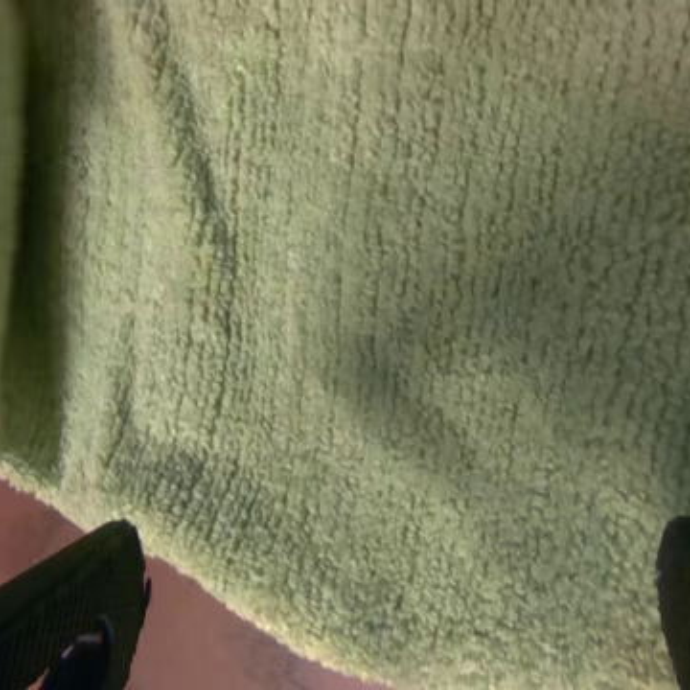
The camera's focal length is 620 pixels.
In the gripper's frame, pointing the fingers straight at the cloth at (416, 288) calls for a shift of 0.004 meters to the right and 0.034 meters up.
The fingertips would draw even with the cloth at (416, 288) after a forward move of 0.032 meters.
